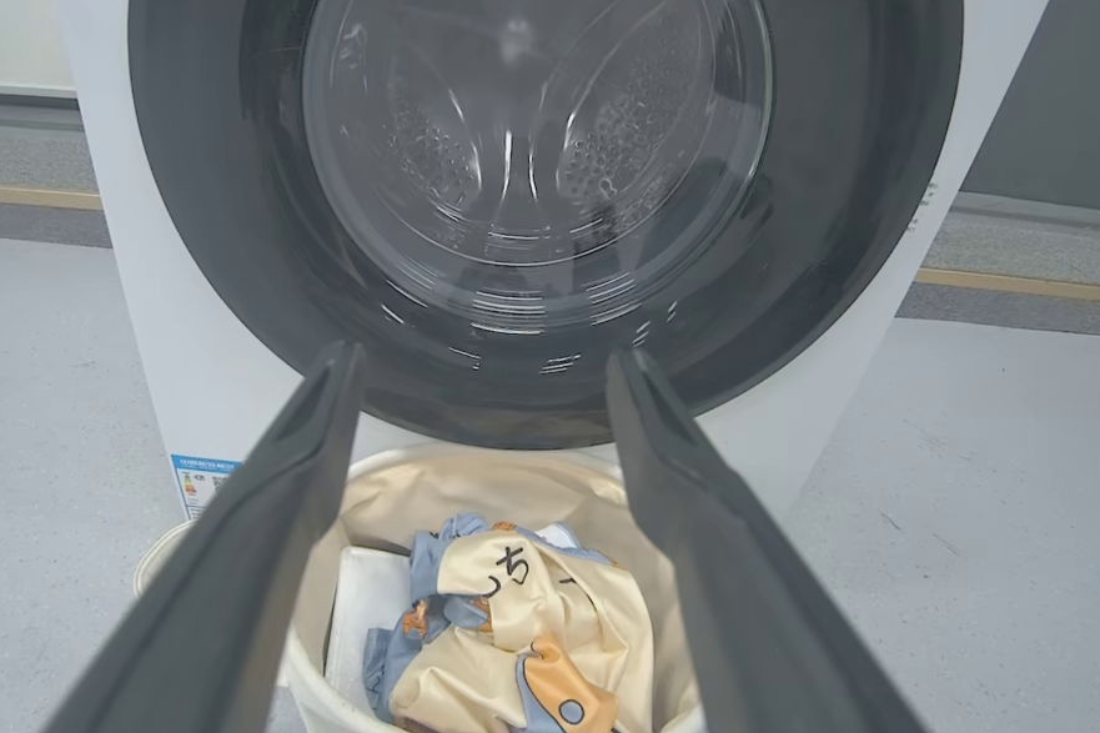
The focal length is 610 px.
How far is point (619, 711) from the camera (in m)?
0.381
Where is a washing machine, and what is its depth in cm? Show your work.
Position in the image: (538, 113)
Opposite edges: (100, 187), (958, 187)
Size in pixels = 958 - 100 = 858 px
Physical size ≈ 59.4 cm
Distance = focal length * physical size / size in pixels = 610 * 59.4 / 858 = 42.2 cm
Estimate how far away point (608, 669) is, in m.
0.392
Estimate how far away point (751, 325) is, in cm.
43.7
